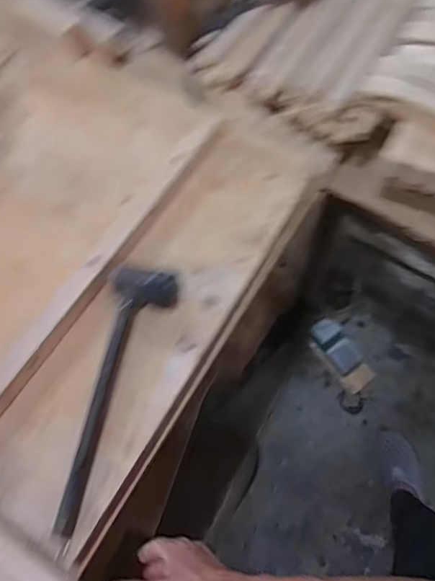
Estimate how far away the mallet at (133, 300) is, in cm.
62.1
